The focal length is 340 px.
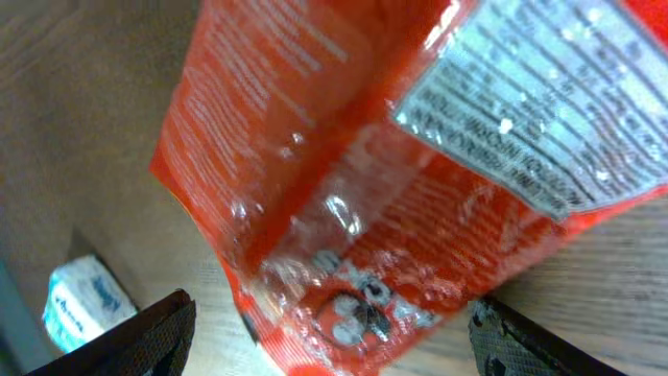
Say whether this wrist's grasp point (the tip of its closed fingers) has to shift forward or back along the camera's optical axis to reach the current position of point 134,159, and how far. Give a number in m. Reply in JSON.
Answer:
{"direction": "forward", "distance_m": 0.066}

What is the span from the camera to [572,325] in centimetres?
8.5

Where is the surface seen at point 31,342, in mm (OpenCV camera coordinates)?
(-319, 165, 358)

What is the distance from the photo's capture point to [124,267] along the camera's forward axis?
20.5cm

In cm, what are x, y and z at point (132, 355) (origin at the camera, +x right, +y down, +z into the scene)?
(-4.0, 3.4, 6.7)

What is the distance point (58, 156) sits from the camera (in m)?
0.201

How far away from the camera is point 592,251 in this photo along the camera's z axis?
0.078 m

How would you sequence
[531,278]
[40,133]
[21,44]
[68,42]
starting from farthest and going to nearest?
1. [40,133]
2. [21,44]
3. [68,42]
4. [531,278]

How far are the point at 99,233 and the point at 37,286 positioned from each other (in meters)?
0.181

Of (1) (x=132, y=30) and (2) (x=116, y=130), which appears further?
(2) (x=116, y=130)

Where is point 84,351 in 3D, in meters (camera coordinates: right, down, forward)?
(-0.045, 0.030, 0.061)

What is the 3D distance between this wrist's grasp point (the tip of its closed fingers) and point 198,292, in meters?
0.103

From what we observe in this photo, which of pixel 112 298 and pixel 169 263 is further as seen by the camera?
pixel 112 298

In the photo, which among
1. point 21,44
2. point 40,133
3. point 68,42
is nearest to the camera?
point 68,42

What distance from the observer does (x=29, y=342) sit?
356mm

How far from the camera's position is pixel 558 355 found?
0.061m

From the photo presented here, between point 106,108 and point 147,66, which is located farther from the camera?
point 106,108

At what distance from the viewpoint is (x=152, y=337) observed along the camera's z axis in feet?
0.241

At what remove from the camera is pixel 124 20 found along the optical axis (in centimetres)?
13.3

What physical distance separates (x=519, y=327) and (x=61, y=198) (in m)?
0.264

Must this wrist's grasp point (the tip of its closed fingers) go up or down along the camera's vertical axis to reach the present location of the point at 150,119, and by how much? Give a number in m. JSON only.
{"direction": "up", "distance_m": 0.064}

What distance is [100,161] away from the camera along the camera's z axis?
17.8 cm

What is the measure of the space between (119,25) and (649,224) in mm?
181

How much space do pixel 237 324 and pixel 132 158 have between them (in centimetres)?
9.4

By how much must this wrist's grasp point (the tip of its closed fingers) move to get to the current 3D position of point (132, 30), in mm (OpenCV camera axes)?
(-78, -96, 37)

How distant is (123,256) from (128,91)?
4.16 inches

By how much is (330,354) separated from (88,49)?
0.164 m
